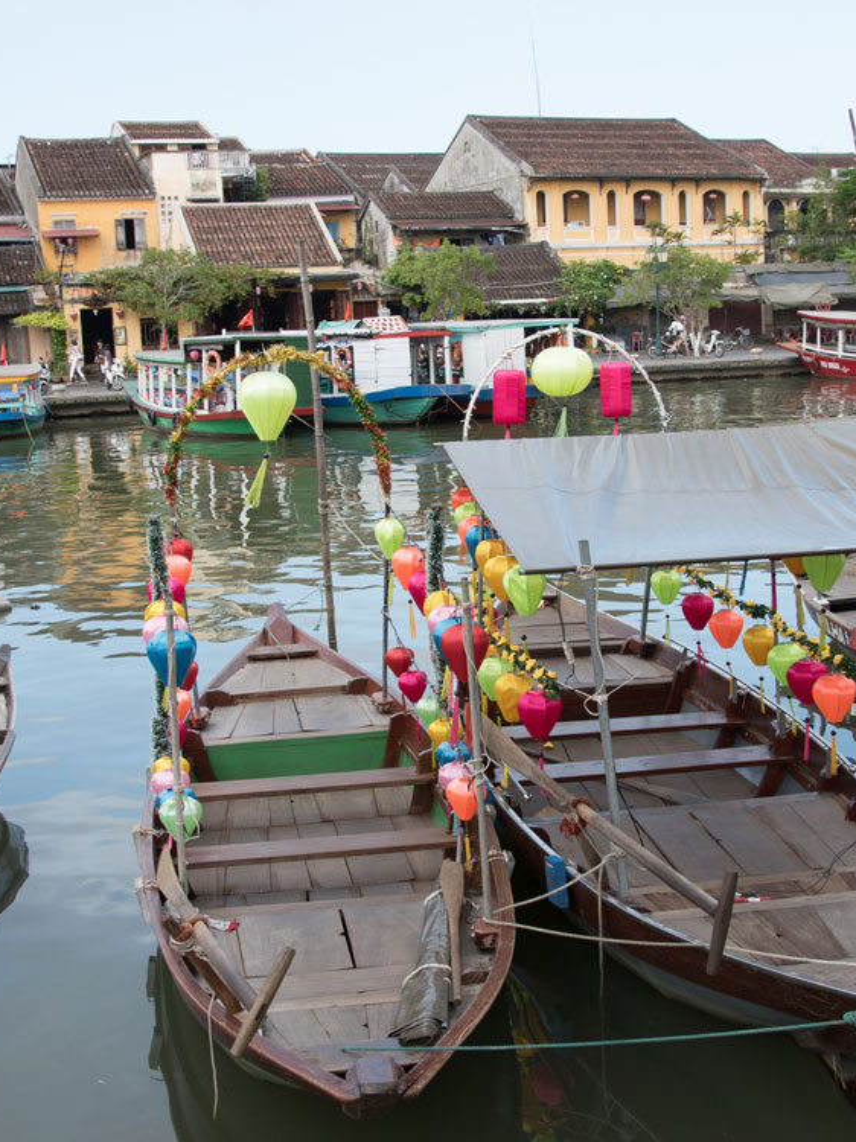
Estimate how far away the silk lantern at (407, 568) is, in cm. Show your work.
Edges: (406, 546), (406, 590)
Real span ≈ 27.2 cm
Span in pixels = 590 - 546 = 44 px
Focal length ≈ 1230 px
Depth = focal length × real span / span in pixels = 1230 × 27.2 / 44 = 760.4 cm
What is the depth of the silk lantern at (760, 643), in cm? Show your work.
Edges: (758, 624), (758, 666)
Real span ≈ 24.9 cm
Span in pixels = 666 - 624 = 42 px
Depth = focal length × real span / span in pixels = 1230 × 24.9 / 42 = 729.2 cm
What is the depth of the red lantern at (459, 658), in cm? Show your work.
Edges: (460, 624), (460, 682)
Real span ≈ 29.4 cm
Span in pixels = 682 - 624 = 58 px
Depth = focal length × real span / span in pixels = 1230 × 29.4 / 58 = 623.5 cm
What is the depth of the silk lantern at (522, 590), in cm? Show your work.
Edges: (519, 566), (519, 615)
Real span ≈ 26.9 cm
Span in pixels = 615 - 566 = 49 px
Depth = focal length × real span / span in pixels = 1230 × 26.9 / 49 = 675.2 cm
